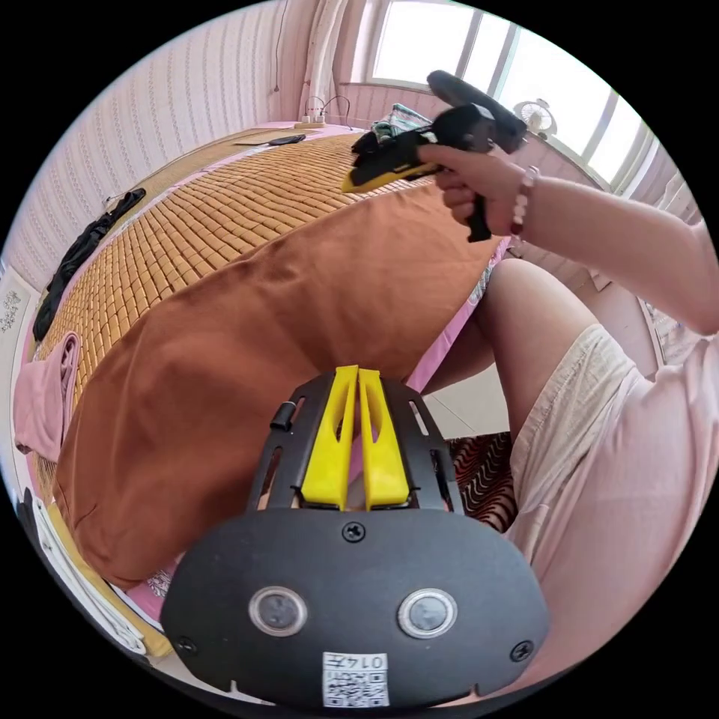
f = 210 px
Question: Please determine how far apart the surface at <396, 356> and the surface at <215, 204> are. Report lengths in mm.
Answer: ~560 millimetres.

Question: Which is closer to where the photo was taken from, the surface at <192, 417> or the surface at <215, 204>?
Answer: The surface at <192, 417>.

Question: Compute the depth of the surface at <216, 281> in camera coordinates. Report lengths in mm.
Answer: ~223 millimetres.

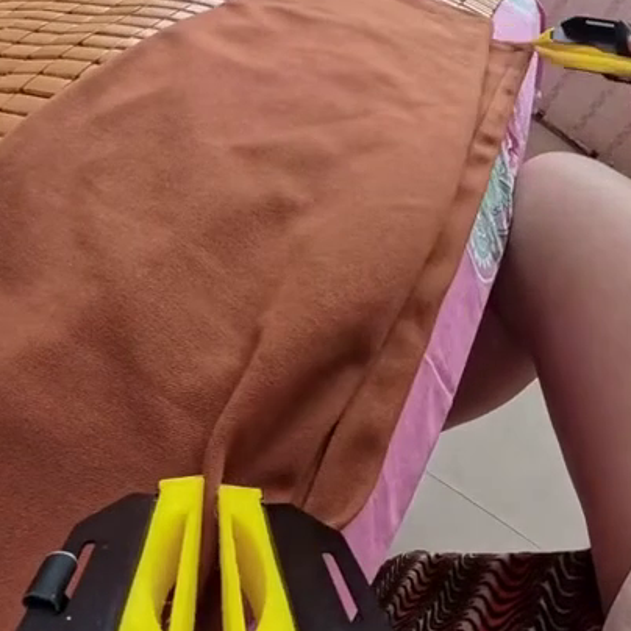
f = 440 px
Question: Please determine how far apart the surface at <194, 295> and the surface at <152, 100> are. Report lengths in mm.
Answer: ~157 millimetres.

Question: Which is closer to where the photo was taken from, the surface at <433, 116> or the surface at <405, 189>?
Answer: The surface at <405, 189>.

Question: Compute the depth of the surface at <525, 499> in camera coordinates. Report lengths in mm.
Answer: ~826 millimetres.

